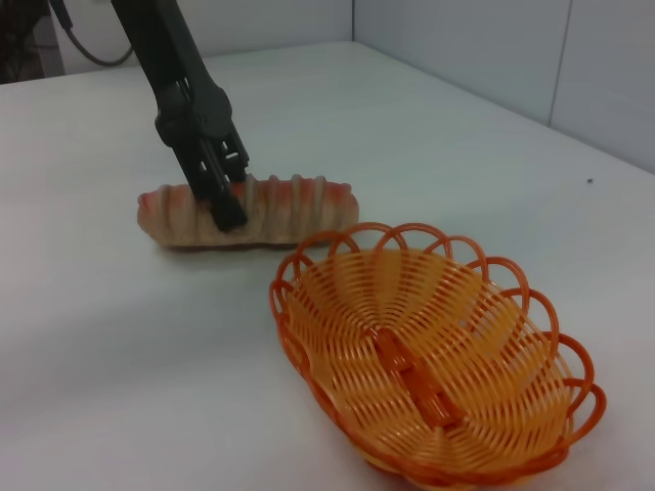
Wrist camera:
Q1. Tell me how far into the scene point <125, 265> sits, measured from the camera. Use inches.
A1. 16.0

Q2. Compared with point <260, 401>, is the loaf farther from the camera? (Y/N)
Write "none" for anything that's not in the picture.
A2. Y

